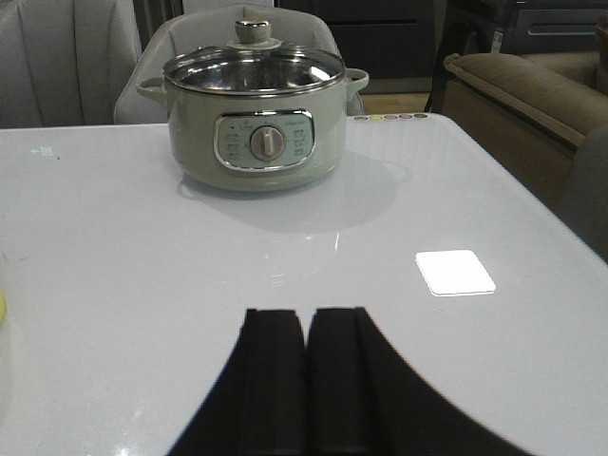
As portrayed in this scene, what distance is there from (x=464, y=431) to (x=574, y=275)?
1.576 feet

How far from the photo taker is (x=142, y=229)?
0.546 m

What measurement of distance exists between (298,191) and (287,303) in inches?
8.81

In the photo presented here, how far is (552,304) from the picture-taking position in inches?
17.36

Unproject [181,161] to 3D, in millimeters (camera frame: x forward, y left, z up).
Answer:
(610, 155, 73)

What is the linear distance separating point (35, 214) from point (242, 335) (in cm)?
56.5

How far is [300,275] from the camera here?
0.469 meters

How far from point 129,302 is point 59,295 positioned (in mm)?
70

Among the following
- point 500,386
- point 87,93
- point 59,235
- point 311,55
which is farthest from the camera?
point 87,93

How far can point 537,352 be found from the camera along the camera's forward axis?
390 millimetres

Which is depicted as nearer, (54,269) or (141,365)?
(141,365)

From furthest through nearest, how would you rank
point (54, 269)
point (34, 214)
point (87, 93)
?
point (87, 93) → point (34, 214) → point (54, 269)

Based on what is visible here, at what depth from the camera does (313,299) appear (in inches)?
17.19

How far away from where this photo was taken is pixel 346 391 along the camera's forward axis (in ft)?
0.295

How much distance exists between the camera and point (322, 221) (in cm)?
55.9

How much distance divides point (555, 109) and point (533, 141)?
0.097 meters

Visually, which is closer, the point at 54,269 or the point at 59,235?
the point at 54,269

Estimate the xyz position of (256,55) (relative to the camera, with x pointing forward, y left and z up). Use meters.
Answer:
(0.600, 0.056, 0.206)

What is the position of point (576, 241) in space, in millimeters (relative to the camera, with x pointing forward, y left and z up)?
(528, -308, -28)

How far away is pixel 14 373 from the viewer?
370mm

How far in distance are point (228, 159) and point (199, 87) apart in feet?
0.284

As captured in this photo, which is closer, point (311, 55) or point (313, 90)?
point (313, 90)

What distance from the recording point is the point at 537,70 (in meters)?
1.319
